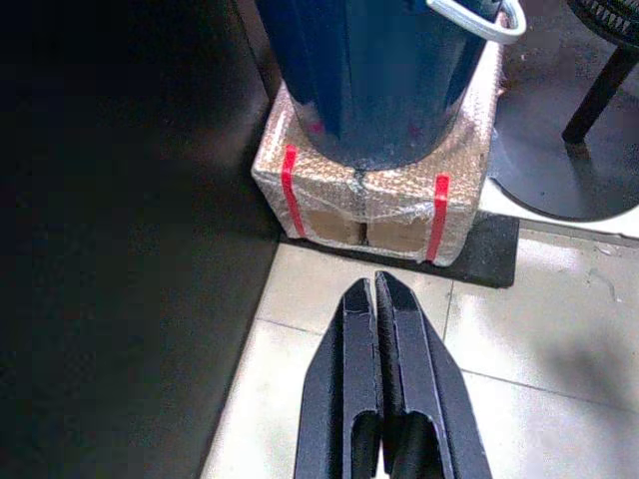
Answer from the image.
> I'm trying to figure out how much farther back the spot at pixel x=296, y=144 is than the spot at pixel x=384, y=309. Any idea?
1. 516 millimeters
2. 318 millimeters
1. 516 millimeters
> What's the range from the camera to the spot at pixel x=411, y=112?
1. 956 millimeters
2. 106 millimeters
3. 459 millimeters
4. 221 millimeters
3. 459 millimeters
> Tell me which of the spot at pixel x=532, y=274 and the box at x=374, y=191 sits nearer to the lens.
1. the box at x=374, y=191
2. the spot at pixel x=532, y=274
1. the box at x=374, y=191
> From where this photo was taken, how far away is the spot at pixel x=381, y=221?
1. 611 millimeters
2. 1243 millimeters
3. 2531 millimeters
1. 611 millimeters
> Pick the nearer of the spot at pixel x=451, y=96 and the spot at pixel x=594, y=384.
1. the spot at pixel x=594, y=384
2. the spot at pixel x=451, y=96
2. the spot at pixel x=451, y=96
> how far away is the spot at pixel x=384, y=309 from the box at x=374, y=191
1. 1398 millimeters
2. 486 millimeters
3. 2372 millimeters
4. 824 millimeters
2. 486 millimeters
